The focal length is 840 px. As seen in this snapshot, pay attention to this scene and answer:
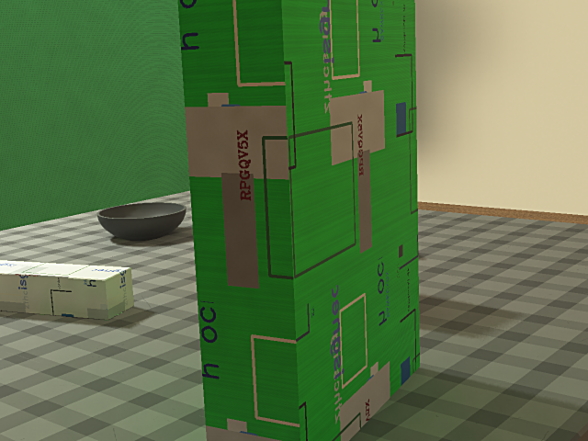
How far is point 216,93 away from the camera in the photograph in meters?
0.418

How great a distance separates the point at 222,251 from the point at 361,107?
12.2 cm

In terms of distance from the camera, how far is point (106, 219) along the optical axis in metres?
1.046

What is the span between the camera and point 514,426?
506 millimetres

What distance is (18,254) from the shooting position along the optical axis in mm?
1024

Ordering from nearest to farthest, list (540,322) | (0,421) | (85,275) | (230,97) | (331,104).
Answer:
(230,97)
(331,104)
(0,421)
(540,322)
(85,275)

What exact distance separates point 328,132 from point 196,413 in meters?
0.211

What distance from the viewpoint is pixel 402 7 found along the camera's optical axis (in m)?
0.537

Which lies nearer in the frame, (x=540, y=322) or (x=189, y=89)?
(x=189, y=89)

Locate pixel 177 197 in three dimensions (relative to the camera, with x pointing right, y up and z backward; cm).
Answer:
(-19.3, 3.7, -139.4)

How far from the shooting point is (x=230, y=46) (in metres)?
0.409

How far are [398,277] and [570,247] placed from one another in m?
0.455

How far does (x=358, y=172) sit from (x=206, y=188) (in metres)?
0.100

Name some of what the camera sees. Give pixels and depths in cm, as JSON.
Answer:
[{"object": "bowl", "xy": [141, 225], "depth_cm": 103.7}, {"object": "box", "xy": [37, 288], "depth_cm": 76.3}]

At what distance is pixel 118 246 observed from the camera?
104.2 centimetres

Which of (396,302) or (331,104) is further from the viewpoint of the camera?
(396,302)

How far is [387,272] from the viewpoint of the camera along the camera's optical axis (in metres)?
0.536

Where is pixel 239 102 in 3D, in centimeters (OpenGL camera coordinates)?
(-2.7, 5.8, -41.3)
